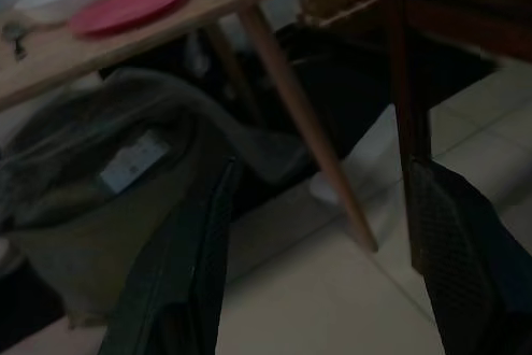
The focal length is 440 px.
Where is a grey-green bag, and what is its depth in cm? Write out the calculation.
Location: (113, 173)
Edge pixels: (24, 252), (216, 103)
Size in pixels = sqrt((216 - 24)^2 + (252 - 103)^2) = 243 px
Real size: about 50.4 cm
Distance = focal length * real size / size in pixels = 440 * 50.4 / 243 = 91.3 cm
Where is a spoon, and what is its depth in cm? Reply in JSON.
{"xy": [14, 34], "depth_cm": 76.1}
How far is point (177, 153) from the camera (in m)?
0.917
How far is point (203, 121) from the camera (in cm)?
100.6
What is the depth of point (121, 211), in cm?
86.7
